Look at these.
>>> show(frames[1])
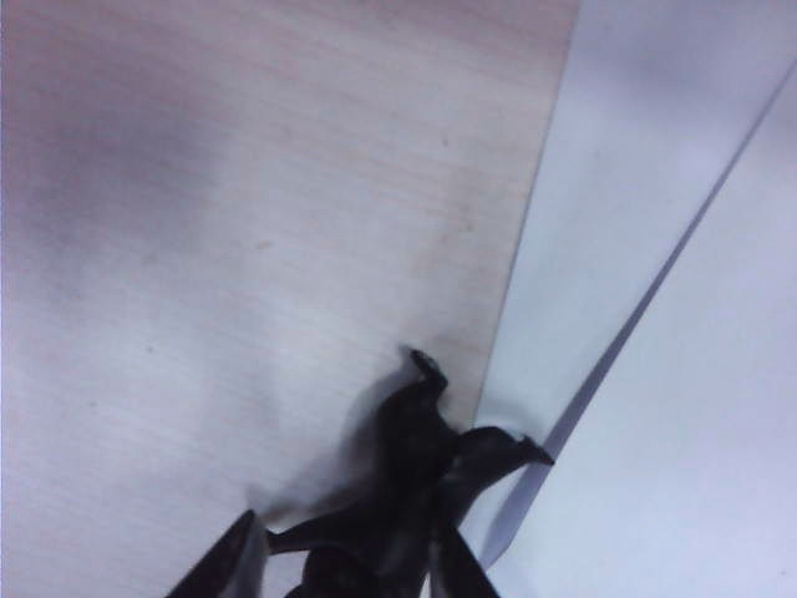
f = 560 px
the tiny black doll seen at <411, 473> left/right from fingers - Right: 1.0 cm.
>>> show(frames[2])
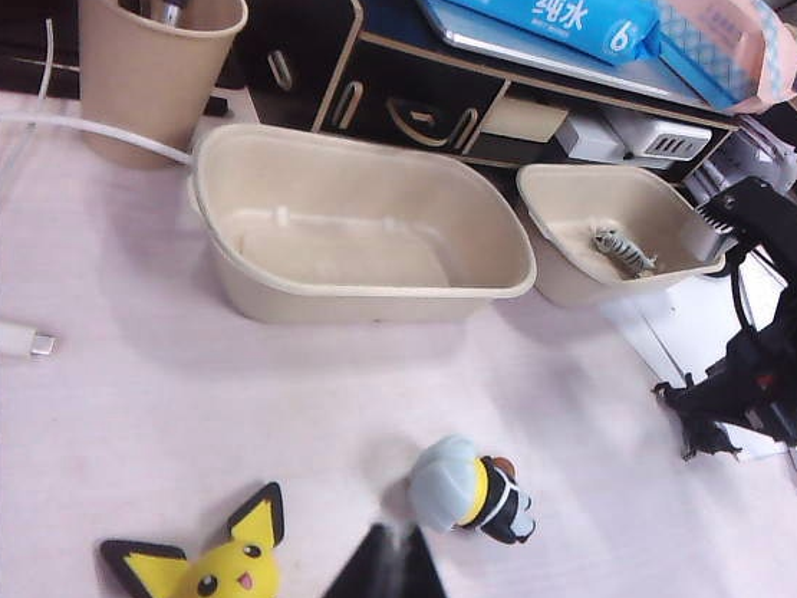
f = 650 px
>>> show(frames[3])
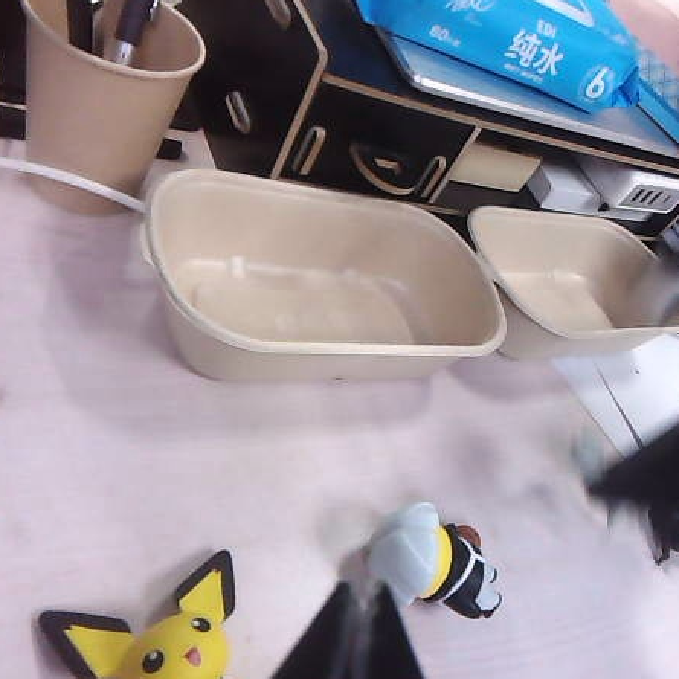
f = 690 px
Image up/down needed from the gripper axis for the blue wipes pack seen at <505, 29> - Up.
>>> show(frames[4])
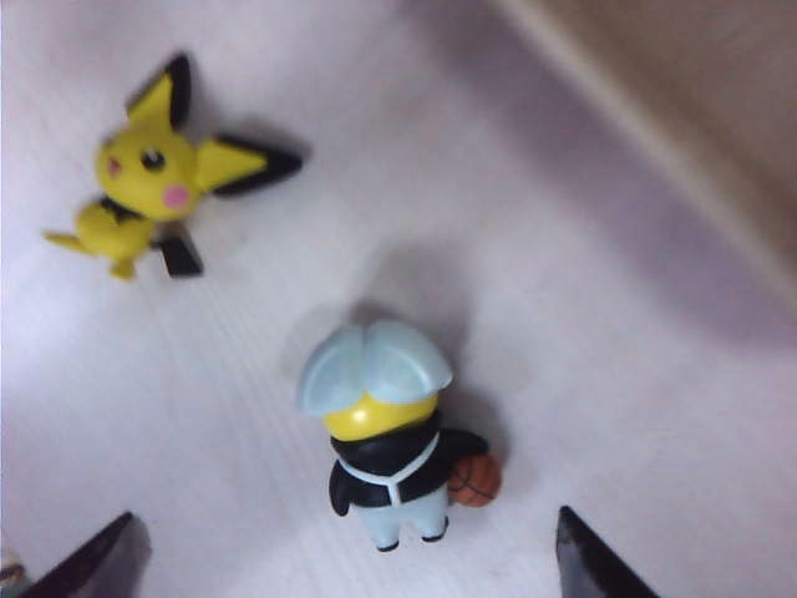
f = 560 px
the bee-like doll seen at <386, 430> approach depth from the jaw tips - 4.2 cm.
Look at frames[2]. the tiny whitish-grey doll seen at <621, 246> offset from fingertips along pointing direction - 39.2 cm.
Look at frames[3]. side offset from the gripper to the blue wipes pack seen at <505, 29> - Right: 4.5 cm.
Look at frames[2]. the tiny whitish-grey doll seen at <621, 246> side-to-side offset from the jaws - Right: 12.7 cm.
